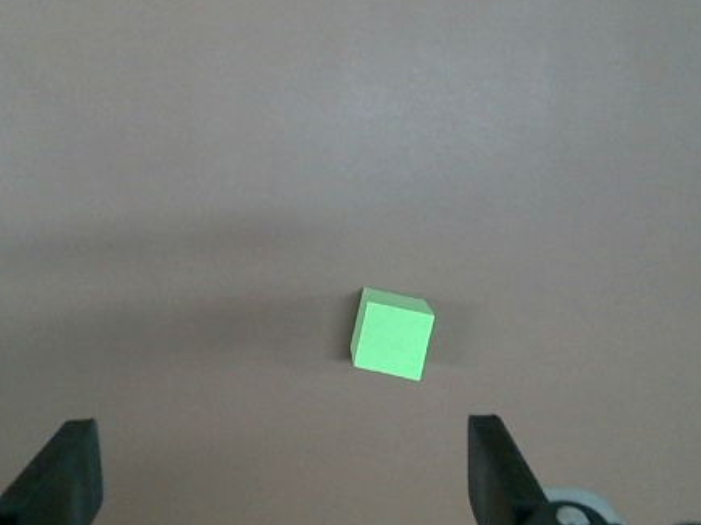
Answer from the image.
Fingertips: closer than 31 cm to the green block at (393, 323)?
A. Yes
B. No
B.
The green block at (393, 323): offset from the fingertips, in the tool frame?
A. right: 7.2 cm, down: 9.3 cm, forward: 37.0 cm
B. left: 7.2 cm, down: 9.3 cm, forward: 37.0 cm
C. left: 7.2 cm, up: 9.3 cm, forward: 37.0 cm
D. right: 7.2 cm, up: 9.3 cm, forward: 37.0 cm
A.
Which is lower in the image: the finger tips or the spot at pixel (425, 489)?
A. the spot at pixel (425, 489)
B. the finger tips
A.
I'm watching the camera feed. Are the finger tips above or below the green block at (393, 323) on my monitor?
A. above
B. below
B.
